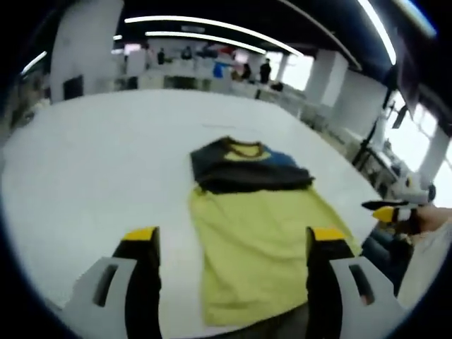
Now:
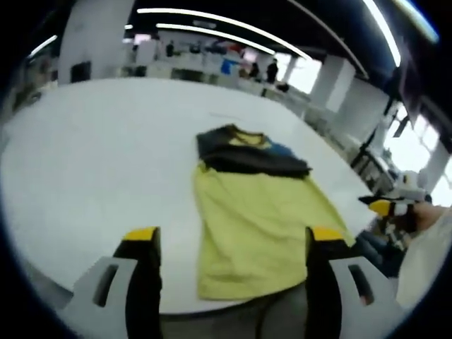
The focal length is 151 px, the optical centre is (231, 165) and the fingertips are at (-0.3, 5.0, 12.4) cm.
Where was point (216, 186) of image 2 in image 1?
[214, 210]
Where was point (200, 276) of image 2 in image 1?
[203, 305]
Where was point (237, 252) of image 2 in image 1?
[239, 279]
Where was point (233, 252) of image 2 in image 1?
[235, 279]
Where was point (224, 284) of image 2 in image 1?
[227, 311]
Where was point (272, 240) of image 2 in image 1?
[275, 262]
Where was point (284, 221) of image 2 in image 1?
[288, 241]
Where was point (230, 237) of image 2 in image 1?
[231, 264]
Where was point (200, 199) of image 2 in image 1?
[197, 227]
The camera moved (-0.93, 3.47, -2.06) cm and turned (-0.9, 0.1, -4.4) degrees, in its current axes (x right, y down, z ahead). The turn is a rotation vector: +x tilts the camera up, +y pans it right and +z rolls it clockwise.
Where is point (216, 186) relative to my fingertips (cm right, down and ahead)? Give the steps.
Same point in image 1: (214, 210)
Lens distortion: too large to triangulate
Depth by eye ≈ 27.5 cm
Right of the camera ≈ -2.9 cm
Down from the camera ≈ 3.8 cm
Offset = (right, down, depth) − fingertips = (-2.9, 3.8, 27.5) − (-0.3, 5.0, 12.4) = (-2.6, -1.2, 15.1) cm
Between the fingers? no
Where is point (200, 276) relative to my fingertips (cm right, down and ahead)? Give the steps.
Same point in image 1: (203, 305)
Lens distortion: too large to triangulate
Depth by eye ≈ 15.2 cm
Right of the camera ≈ -4.1 cm
Down from the camera ≈ 14.3 cm
Offset = (right, down, depth) − fingertips = (-4.1, 14.3, 15.2) − (-0.3, 5.0, 12.4) = (-3.8, 9.3, 2.8) cm
Between the fingers? no
